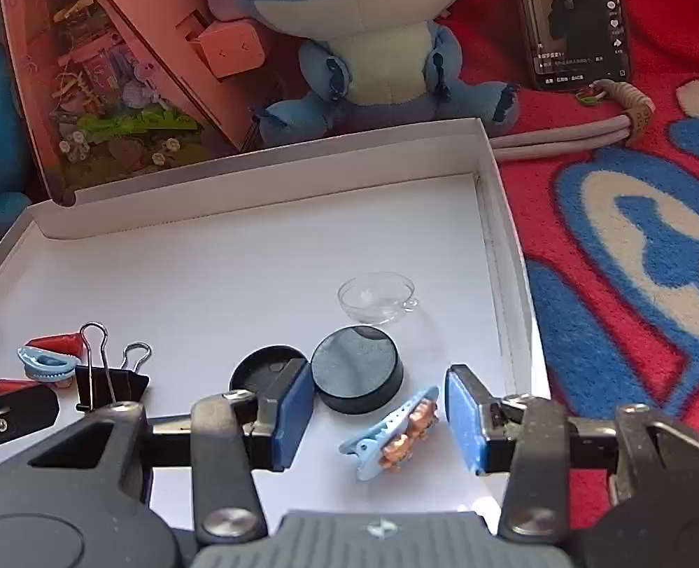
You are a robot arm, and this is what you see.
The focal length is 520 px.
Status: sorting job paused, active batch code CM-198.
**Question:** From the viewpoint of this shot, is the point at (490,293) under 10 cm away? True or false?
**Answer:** false

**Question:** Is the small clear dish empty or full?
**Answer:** It looks empty.

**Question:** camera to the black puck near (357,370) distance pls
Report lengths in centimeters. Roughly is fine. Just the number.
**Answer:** 19

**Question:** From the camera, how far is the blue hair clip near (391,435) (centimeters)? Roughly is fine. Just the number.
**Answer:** 16

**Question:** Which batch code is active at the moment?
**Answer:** The active batch code is CM-198.

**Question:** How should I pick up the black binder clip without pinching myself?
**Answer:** Hold it by its wire handles and keep your fingertips away from the jaws.

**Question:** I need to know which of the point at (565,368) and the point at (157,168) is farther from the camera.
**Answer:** point at (157,168)

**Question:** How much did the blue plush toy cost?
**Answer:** Can't tell from the photo.

